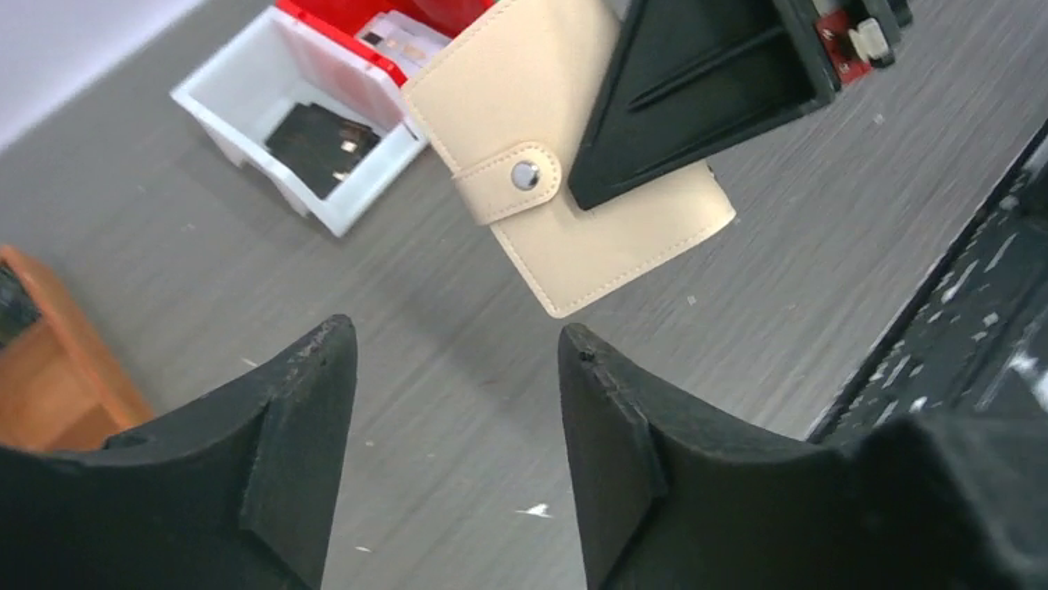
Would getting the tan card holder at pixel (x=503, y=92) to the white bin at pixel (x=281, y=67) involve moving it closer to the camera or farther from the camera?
farther
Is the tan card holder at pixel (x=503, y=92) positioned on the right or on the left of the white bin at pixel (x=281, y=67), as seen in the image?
right
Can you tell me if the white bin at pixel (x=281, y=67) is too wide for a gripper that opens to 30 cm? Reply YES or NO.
NO
